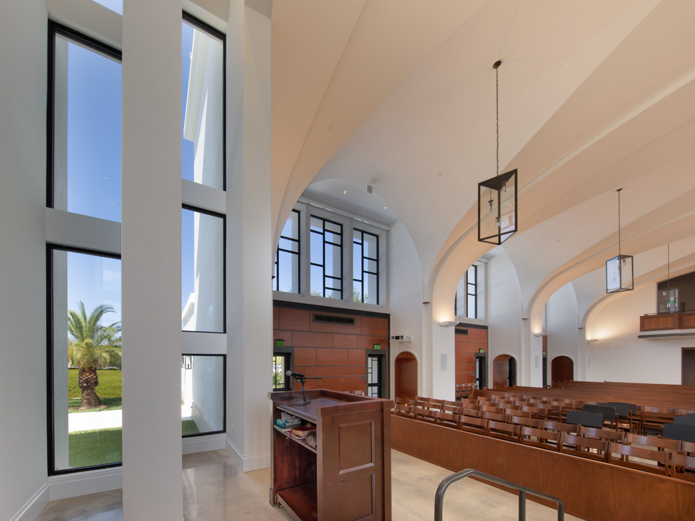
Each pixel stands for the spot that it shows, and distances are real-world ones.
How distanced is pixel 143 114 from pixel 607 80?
567cm

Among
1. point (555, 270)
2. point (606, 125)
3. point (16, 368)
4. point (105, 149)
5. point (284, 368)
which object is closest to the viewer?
point (16, 368)

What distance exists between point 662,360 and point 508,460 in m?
15.9

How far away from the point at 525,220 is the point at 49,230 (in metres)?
8.82

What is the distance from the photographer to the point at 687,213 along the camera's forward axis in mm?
9593

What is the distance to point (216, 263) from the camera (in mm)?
5401

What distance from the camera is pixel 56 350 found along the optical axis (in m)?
3.74

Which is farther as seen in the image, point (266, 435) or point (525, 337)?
point (525, 337)

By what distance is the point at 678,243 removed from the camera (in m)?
13.2

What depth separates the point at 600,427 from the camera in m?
5.10

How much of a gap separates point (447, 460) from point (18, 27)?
6491 mm

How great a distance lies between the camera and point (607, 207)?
9.98 m

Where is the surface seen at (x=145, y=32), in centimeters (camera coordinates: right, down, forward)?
(-138, -156, 258)

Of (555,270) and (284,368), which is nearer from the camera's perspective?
(284,368)

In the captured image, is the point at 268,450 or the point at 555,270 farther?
the point at 555,270

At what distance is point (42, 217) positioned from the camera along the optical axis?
3.67 metres

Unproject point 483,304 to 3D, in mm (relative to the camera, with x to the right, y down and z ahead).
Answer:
(5801, 1866, 16177)

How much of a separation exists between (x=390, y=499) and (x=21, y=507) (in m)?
2.90

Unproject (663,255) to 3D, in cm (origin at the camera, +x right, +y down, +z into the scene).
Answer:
(1136, -19, 1362)

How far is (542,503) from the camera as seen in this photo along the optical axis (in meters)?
3.83

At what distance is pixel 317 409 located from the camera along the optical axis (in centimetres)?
261

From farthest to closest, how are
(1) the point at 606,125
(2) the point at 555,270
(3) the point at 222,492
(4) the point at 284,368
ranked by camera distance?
(2) the point at 555,270 > (4) the point at 284,368 > (1) the point at 606,125 > (3) the point at 222,492

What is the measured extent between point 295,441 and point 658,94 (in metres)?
6.43
